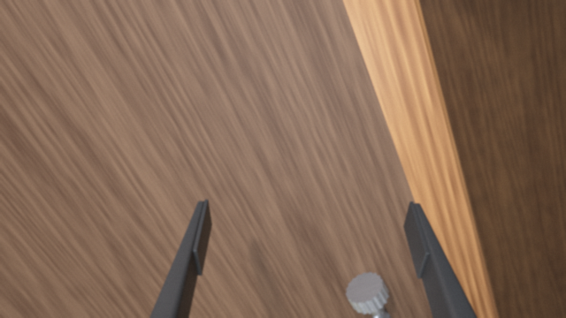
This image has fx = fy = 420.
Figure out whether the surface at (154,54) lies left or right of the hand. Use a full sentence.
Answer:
Relative to my fingers, the surface at (154,54) is on my left.
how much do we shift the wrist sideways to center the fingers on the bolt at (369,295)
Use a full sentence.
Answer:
Measured sideways from the fingers, the position of the bolt at (369,295) is 31 mm to the right.
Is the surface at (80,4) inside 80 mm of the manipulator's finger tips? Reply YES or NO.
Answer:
NO.
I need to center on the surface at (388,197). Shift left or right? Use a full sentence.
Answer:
To center on the surface at (388,197), the arm must translate right.
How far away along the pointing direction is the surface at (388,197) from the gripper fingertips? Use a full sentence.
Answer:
Along the tool axis, the surface at (388,197) sits beyond the tool tip by 25 mm.
